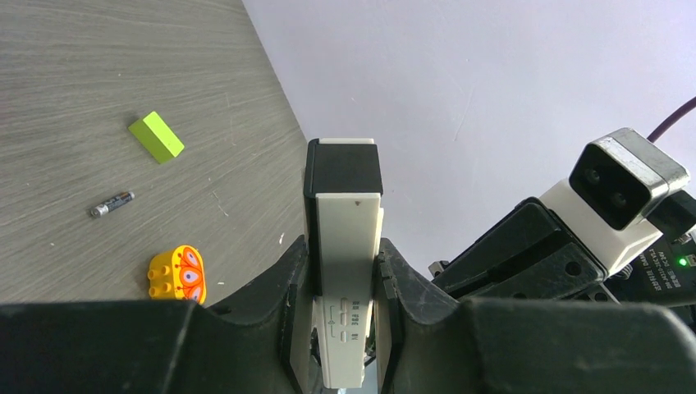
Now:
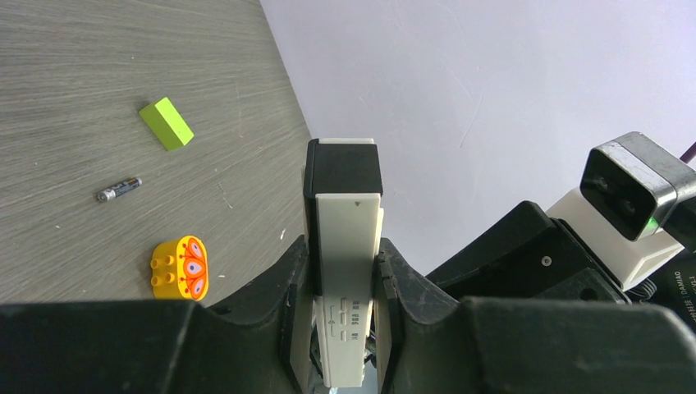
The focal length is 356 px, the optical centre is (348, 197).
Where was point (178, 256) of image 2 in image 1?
[174, 266]
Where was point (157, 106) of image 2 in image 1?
[145, 120]
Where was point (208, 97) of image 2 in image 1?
[198, 108]
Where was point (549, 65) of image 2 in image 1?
[538, 53]
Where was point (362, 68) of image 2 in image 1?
[351, 69]
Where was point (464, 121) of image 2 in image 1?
[457, 115]
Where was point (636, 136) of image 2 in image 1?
moved
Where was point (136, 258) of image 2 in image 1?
[133, 270]
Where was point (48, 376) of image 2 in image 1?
on the gripper
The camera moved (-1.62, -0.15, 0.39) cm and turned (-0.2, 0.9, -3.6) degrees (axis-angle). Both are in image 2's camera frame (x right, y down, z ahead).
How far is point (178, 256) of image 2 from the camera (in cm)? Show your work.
Same point in image 1: (174, 266)
Lens distortion: small
Corrected for the turn = (174, 266) rotated by (0.2, -0.9, 3.6) degrees = (163, 254)
Shift in x = 163 - 178 = -15 px
Pixels from centre = 163 - 348 = -185 px
Depth = (focal length * move right - pixels from centre * move ahead) / shift = (356 * (-1.62) - (-185) * 0.39) / (-15) = (-576.72 - (-72.15)) / (-15) = -504.57 / (-15) = 33.6 cm
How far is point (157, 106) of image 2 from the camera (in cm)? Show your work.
Same point in image 1: (145, 120)
Lens distortion: small
Corrected for the turn = (145, 120) rotated by (0.2, -0.9, 3.6) degrees = (143, 105)
Shift in x = 143 - 157 = -14 px
Pixels from centre = 143 - 348 = -205 px
Depth = (focal length * move right - pixels from centre * move ahead) / shift = (356 * (-1.62) - (-205) * 0.39) / (-14) = (-576.72 - (-79.95)) / (-14) = -496.77 / (-14) = 35.5 cm
